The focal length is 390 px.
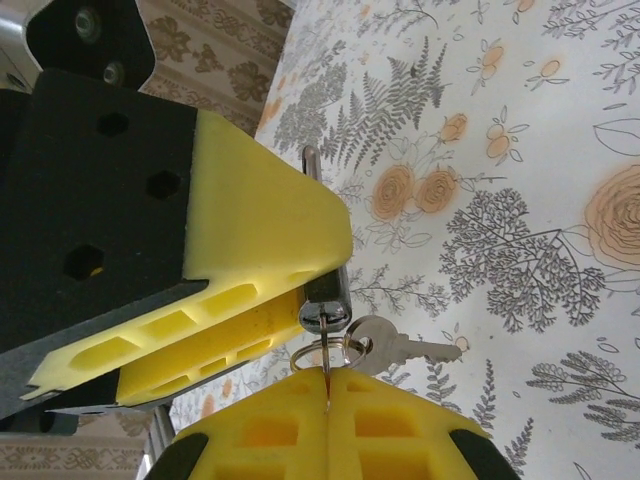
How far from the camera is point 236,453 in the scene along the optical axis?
2.32 inches

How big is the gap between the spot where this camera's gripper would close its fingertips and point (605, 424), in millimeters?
105

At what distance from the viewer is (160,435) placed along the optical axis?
0.559 metres

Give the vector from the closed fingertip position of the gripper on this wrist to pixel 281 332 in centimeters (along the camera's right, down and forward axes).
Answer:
(-1.3, -1.0, 1.5)

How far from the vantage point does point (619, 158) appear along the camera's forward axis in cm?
15.1

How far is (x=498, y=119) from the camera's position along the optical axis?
0.206 meters

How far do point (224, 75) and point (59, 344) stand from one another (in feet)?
2.154

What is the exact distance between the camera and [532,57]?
0.199m

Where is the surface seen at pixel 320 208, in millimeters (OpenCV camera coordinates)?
(-1, -6, 82)

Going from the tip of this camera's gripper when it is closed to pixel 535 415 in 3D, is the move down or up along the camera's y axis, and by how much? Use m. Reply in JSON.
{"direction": "down", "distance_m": 0.033}

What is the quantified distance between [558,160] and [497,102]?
56 millimetres

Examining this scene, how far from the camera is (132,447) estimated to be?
607mm

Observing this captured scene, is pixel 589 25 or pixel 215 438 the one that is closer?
pixel 215 438

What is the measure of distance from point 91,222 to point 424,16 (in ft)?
1.012

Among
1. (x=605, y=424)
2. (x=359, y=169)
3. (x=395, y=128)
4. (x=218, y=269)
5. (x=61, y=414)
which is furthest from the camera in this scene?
(x=359, y=169)

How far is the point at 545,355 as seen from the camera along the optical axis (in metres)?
0.153

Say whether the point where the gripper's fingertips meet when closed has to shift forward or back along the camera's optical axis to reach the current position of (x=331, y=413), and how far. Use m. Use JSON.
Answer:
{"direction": "back", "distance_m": 0.024}

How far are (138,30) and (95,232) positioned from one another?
0.102 metres

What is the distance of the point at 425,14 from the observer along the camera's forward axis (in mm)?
293

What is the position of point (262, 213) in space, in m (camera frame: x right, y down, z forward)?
(-0.011, -0.005, 0.072)

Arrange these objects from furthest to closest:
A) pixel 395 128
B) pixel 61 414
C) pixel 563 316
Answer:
pixel 395 128
pixel 563 316
pixel 61 414

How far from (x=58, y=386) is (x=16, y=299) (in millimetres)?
24

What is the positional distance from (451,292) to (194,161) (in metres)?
0.164

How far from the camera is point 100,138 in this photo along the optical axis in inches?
2.71

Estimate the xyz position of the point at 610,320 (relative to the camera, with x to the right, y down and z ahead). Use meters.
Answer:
(0.103, 0.029, 0.138)

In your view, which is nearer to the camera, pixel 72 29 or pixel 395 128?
pixel 72 29

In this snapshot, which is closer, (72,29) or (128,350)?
(128,350)
